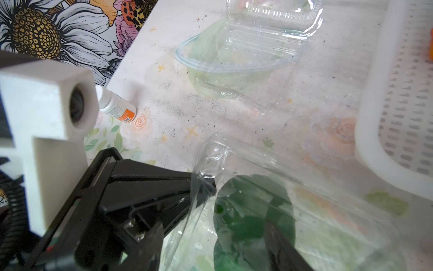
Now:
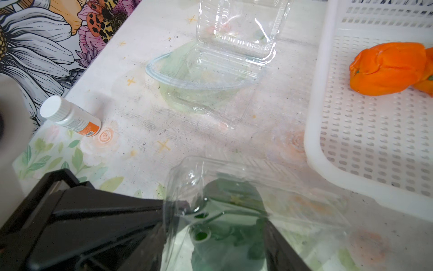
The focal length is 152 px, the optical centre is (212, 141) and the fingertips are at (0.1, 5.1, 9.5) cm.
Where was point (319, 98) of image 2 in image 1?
[382, 74]
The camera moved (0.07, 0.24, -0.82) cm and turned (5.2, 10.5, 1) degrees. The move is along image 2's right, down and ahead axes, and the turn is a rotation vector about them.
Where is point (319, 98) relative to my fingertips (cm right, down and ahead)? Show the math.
In image 1: (382, 74)
Lens distortion: small
With the camera's turn undone = (382, 74) rotated by (-5.2, -10.5, -1) degrees = (325, 97)
Shift in x = 325 - 319 = 6 px, too small to triangulate
Depth ≈ 15.8 cm
Right of the camera ≈ 11.2 cm
Down from the camera ≈ -4.2 cm
Offset = (right, down, depth) - fingertips = (11.2, -4.2, 15.8) - (0.1, 5.1, 9.5) = (11.1, -9.3, 6.3) cm
Between the fingers? no
